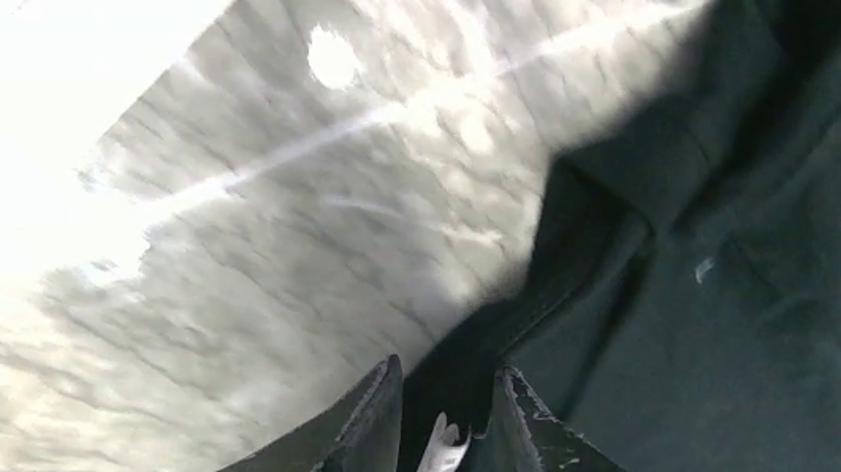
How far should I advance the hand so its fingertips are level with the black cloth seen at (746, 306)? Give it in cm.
3.4 cm
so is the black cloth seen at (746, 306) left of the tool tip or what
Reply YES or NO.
NO
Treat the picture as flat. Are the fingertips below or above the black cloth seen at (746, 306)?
below
